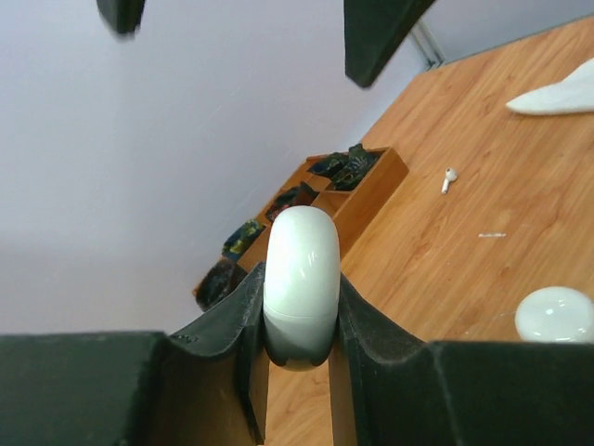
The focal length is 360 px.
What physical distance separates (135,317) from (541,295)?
616mm

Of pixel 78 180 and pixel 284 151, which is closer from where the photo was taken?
pixel 78 180

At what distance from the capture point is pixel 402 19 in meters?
0.124

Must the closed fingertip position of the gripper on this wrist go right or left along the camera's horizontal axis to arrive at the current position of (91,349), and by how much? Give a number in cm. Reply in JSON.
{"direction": "left", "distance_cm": 1.9}

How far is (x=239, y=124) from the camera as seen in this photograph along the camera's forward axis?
26.60 inches

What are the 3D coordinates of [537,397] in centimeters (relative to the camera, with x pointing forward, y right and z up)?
(3.0, 2.0, -1.4)

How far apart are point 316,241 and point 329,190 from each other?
0.473 metres

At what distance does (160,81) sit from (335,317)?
0.628 meters

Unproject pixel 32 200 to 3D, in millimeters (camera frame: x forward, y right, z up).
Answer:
(552, -416, 40)

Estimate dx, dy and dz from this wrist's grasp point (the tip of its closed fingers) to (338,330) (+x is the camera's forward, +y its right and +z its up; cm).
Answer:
(-5.6, 1.0, -0.8)

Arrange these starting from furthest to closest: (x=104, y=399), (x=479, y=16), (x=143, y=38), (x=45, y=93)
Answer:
(x=479, y=16) → (x=143, y=38) → (x=45, y=93) → (x=104, y=399)

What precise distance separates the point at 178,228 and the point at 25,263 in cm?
23.6

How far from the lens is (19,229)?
0.550 meters

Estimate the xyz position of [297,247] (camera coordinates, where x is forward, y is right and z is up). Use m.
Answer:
(0.096, -0.001, -0.006)

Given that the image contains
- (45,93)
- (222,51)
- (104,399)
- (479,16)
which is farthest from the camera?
(479,16)

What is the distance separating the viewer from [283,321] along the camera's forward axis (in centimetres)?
9.1

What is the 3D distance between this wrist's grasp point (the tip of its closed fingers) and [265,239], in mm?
472

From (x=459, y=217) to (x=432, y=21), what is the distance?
58.1cm

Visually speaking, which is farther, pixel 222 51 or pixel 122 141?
pixel 222 51

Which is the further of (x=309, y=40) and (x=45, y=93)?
(x=309, y=40)

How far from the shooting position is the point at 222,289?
531mm

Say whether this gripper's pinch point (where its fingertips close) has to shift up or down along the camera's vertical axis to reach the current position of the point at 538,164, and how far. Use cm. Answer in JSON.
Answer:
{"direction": "up", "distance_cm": 8.1}

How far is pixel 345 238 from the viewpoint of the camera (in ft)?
1.611

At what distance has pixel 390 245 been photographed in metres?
0.442

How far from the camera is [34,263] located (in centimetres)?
56.4

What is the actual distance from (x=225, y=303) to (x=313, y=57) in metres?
0.718

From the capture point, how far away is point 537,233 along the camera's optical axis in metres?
0.312
